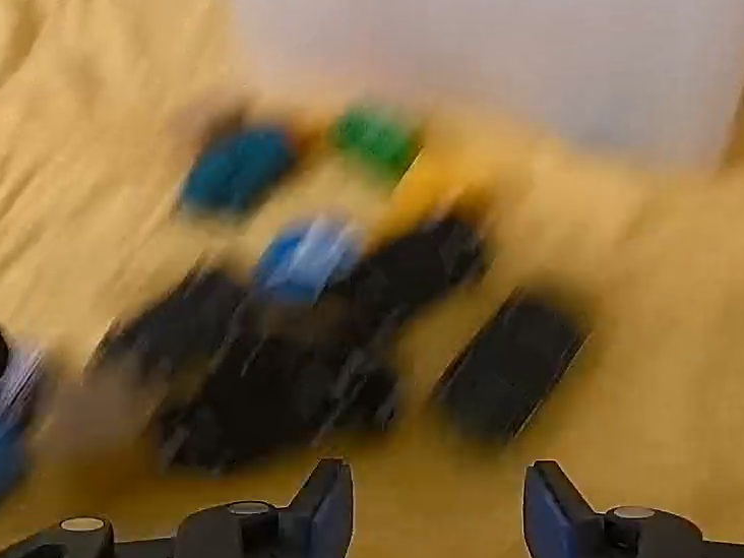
After spinning the image a half circle, would the black cars lie left or right of centre?
A: right
B: left
B
Would turning the camera right swing it away from or toward the black cars?
A: away from
B: toward
B
